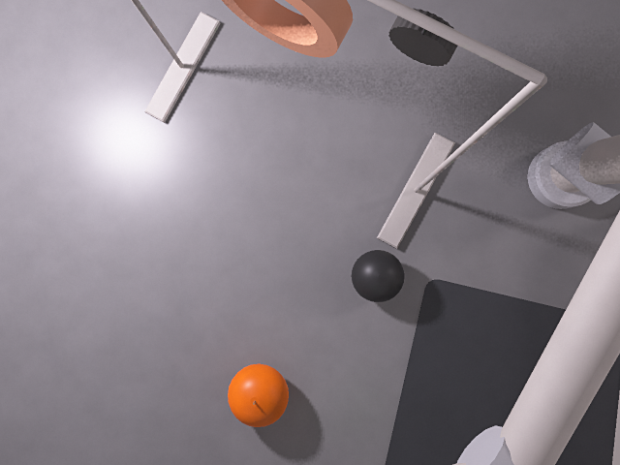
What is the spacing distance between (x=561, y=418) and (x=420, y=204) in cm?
33.8

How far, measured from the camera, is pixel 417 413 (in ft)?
2.42

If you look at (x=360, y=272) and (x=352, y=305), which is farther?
(x=352, y=305)

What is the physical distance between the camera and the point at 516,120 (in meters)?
0.76

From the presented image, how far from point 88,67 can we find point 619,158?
67.1 cm

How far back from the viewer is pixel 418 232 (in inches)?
29.69

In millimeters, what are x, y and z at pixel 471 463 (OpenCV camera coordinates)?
(146, 209, 515)

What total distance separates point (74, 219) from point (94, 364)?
7.98 inches

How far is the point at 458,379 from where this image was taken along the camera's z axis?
2.423 feet

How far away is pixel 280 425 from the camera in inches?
29.23

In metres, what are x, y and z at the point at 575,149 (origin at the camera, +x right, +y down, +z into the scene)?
(0.291, -0.091, 0.629)

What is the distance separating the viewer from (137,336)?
0.76 metres

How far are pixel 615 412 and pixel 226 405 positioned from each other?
50.0cm

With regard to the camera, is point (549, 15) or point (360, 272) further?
point (549, 15)

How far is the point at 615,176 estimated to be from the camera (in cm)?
55.3

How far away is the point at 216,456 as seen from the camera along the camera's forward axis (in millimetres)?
742
